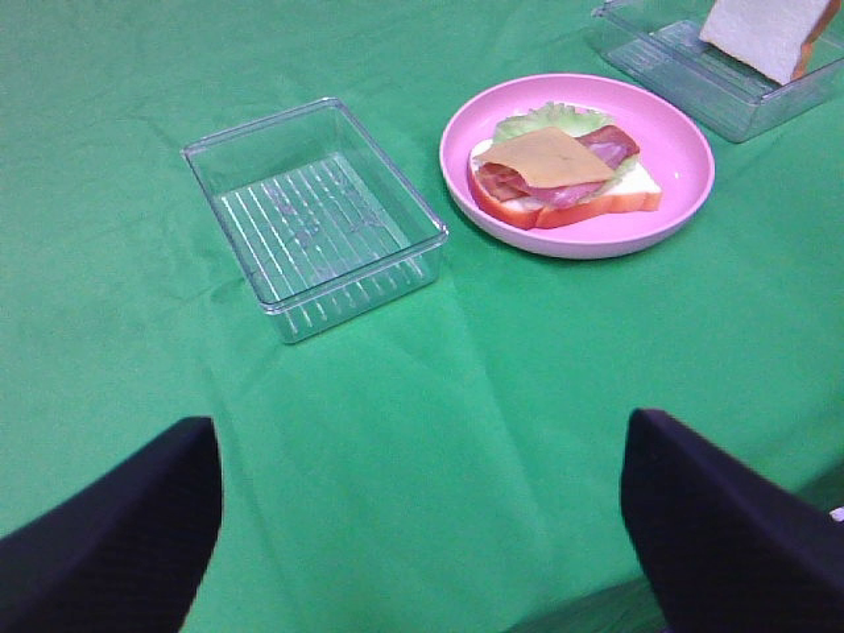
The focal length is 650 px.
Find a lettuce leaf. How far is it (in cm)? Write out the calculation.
Location: (561, 115)
Edge pixels: (497, 124), (606, 115)
Span in pixels = √((606 − 497)² + (124 − 115)²) = 109 px
True span ≈ 9.2 cm
Depth = focal length × true span ÷ span in pixels = 650 × 9.2 ÷ 109 = 54.9 cm
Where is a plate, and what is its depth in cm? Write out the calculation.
Location: (678, 158)
Edge pixels: (441, 166), (714, 166)
Span in pixels = 714 − 441 = 273 px
True span ≈ 20.8 cm
Depth = focal length × true span ÷ span in pixels = 650 × 20.8 ÷ 273 = 49.5 cm
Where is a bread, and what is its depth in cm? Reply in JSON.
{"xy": [769, 33], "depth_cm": 59.6}
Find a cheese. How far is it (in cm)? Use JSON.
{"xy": [546, 157], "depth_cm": 50.7}
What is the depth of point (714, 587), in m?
0.090
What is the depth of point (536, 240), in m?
0.463
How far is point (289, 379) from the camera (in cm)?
42.0
